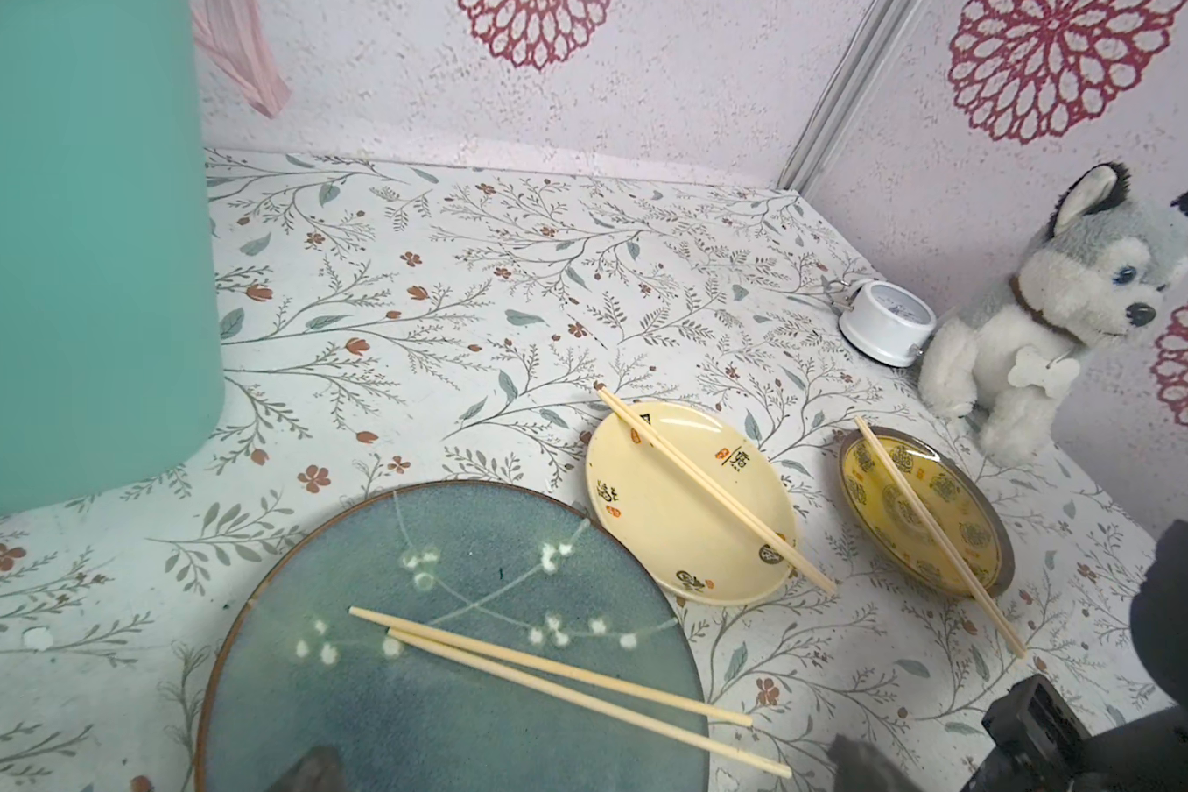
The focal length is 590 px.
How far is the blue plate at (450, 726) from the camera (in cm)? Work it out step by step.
True span ~ 17.2 cm
Edge pixels: (200, 726), (629, 726)
Apparent span = 629 - 200 = 429 px
Distance from the camera = focal length * true span / apparent span = 590 * 17.2 / 429 = 23.7 cm
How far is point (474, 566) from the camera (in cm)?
30.4
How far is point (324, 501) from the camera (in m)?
0.31
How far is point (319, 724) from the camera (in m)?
0.24
